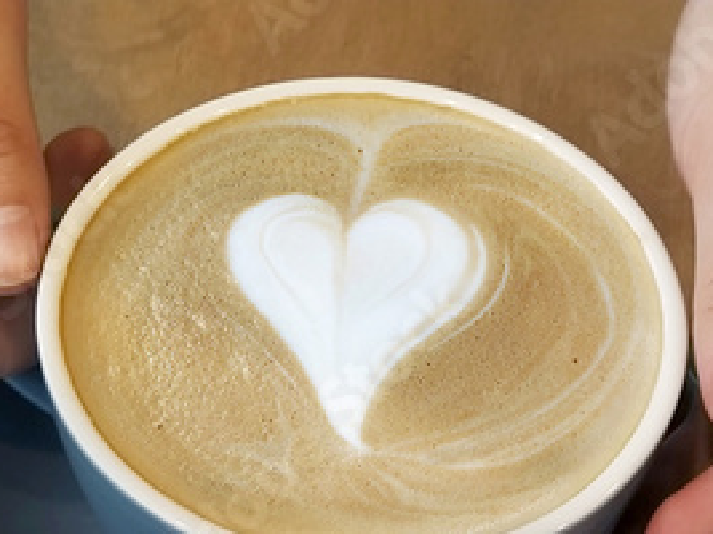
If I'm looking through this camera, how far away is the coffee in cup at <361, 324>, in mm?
343 millimeters
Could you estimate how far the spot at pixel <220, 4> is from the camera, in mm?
480 millimeters
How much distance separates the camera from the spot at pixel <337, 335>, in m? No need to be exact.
0.34 meters
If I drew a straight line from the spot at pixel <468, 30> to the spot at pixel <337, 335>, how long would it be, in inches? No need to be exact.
6 inches
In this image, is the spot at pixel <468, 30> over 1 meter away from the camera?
nope
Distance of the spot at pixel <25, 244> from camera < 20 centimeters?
nope
